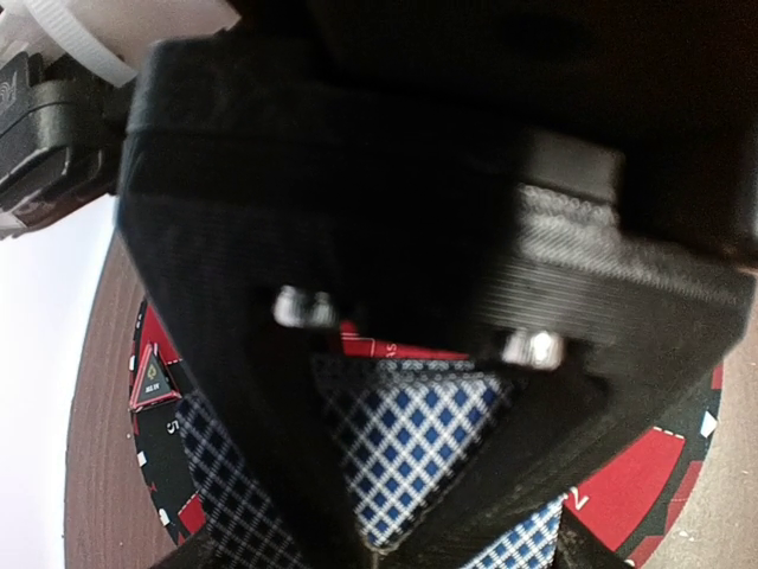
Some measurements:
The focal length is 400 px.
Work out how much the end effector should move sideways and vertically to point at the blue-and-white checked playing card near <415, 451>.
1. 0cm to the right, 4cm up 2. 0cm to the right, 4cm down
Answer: 1.
